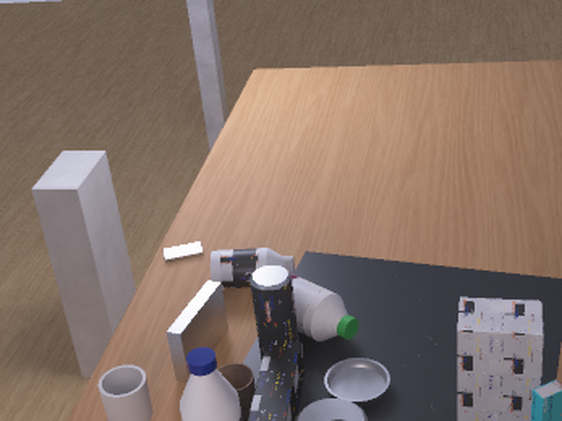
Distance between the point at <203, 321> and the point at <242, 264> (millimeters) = 152 mm
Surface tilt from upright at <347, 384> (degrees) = 90°
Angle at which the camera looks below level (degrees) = 30°
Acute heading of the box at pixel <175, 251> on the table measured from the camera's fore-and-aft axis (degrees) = 80°
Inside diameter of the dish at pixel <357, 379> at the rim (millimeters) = 75 mm
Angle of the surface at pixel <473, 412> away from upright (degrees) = 0°
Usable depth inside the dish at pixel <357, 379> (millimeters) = 10 mm
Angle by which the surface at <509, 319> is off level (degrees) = 0°
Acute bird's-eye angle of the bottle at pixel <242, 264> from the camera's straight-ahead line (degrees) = 84°
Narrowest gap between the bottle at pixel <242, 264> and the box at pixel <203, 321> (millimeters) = 75 mm
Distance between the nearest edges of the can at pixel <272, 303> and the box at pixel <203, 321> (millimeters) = 68 mm
